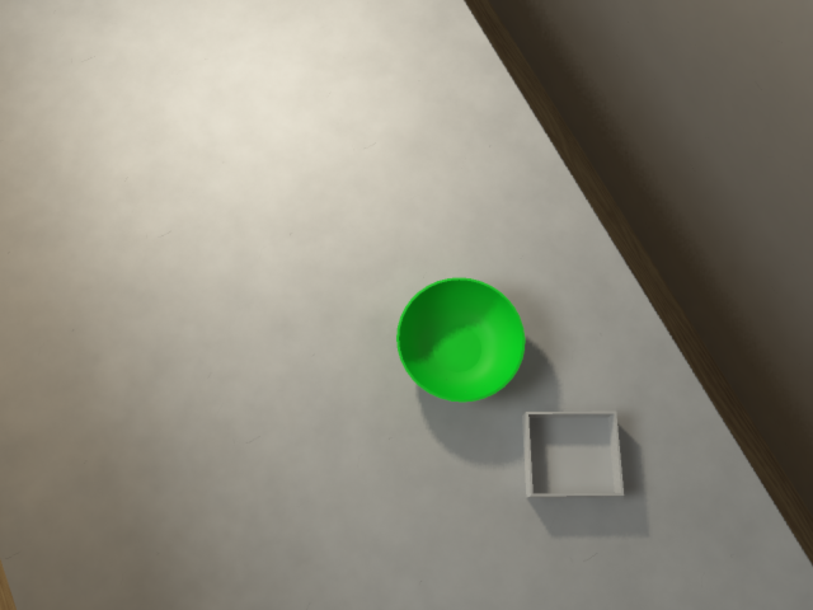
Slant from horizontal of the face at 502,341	46 degrees
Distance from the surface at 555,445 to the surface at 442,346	0.173 m
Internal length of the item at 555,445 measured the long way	0.097 m
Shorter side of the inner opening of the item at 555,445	0.087 m
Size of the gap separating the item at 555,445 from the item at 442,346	0.040 m
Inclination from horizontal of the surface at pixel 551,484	0 degrees
